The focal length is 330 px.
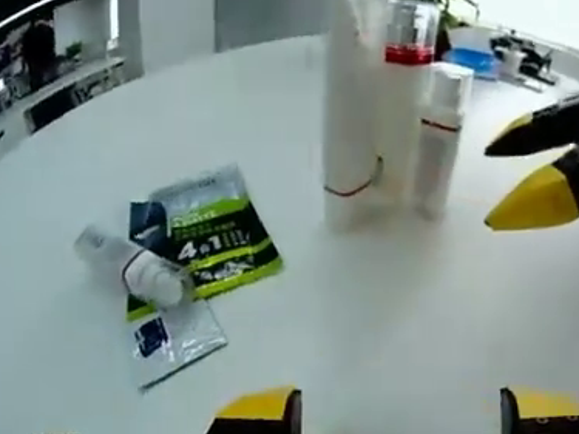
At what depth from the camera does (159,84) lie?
0.750 metres

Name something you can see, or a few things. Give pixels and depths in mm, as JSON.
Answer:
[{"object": "green sachets", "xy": [209, 237], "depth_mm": 252}]

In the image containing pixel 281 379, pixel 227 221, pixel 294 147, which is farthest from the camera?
pixel 294 147

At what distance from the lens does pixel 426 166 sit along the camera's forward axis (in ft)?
0.727

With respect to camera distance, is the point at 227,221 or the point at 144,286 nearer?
the point at 144,286

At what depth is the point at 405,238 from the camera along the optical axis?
0.234 meters

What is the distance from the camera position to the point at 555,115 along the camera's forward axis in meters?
0.152

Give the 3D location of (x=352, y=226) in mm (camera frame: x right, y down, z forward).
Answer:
(49, 7, 248)

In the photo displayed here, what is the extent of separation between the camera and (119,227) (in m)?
0.282

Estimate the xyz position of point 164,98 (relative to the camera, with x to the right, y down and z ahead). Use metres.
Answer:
(-0.277, -0.245, 0.622)

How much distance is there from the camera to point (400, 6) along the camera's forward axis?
18.3cm

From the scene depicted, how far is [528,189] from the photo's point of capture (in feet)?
0.437

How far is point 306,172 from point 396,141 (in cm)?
10.9

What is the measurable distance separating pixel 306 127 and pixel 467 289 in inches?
11.51

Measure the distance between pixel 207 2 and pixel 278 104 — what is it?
8.457ft

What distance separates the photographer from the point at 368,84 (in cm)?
18.7

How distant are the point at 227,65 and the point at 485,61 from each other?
668mm

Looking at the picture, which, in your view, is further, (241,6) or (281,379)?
(241,6)
